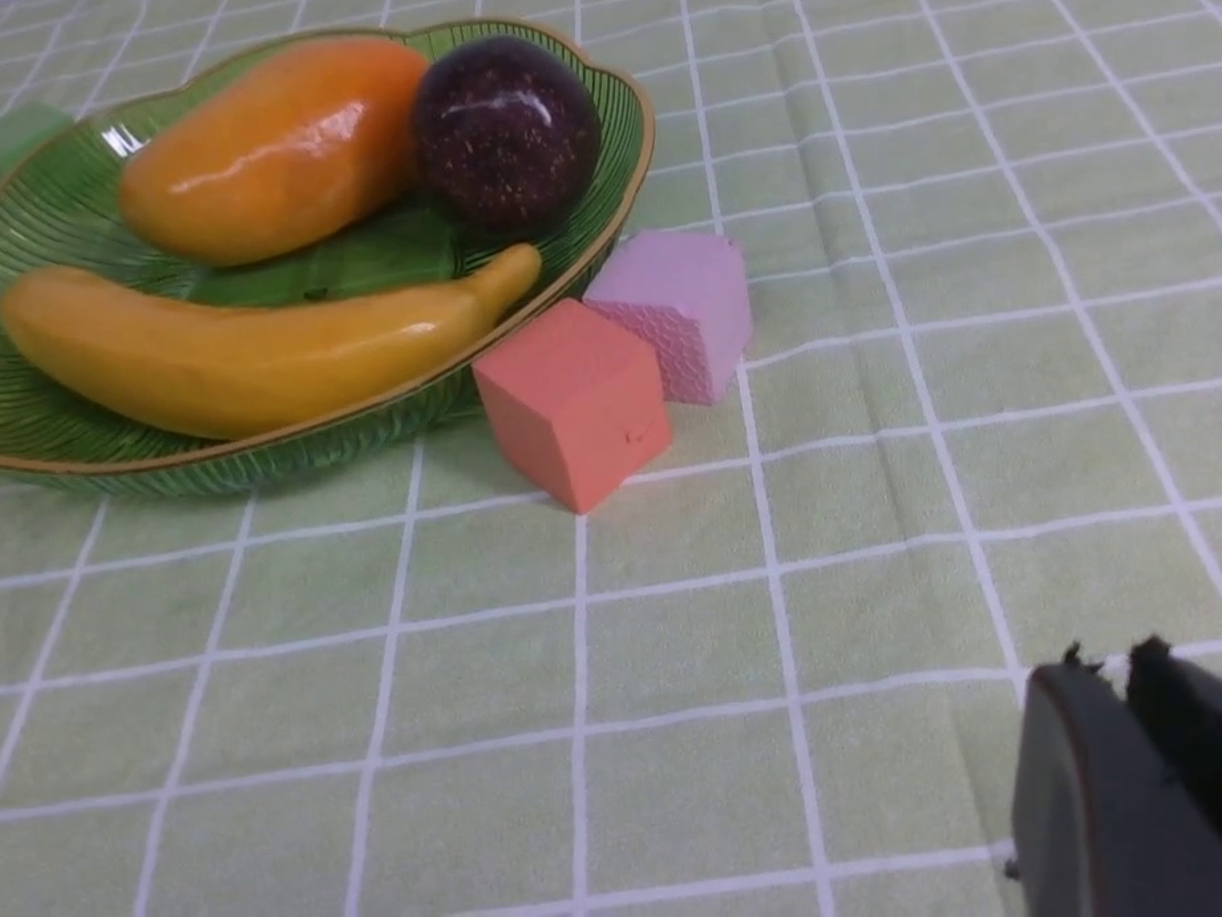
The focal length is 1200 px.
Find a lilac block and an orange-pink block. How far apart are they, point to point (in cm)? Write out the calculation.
Lilac block: pixel (668, 290), depth ~ 32.3 cm
Orange-pink block: pixel (567, 380), depth ~ 30.1 cm
Offset in the image plane ~ 3.6 cm
Depth offset = 32.3 - 30.1 = 2.2 cm
Total distance = sqrt(offset in the image plane**2 + depth offset**2) = sqrt(3.6**2 + 2.2**2) = 4.2 cm
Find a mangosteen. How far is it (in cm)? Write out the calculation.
Position in the image: (502, 110)
Edges: (492, 36), (523, 237)
Span in pixels = sqrt((523 - 492)**2 + (237 - 36)**2) = 203 px
Actual span ~ 6.1 cm
Depth = focal length * actual span / span in pixels = 1200 * 6.1 / 203 = 36.1 cm
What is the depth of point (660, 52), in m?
0.51
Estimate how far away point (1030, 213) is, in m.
0.37
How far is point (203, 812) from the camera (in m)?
0.27
